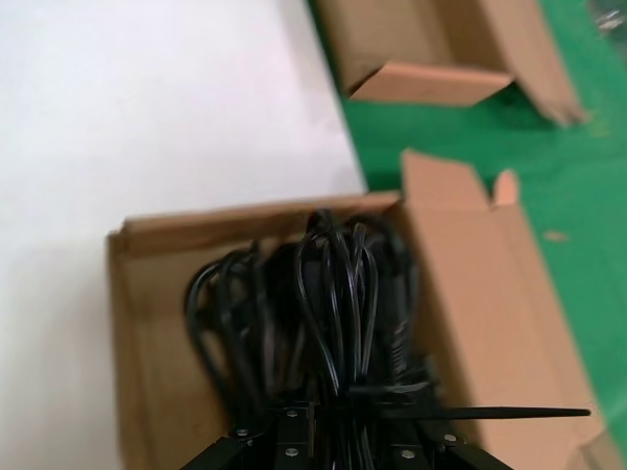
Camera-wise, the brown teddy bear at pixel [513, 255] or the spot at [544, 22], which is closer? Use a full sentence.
This image doesn't seem to have a brown teddy bear in it.
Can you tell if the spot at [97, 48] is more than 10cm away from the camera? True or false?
True
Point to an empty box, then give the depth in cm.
[431, 81], 36.6cm
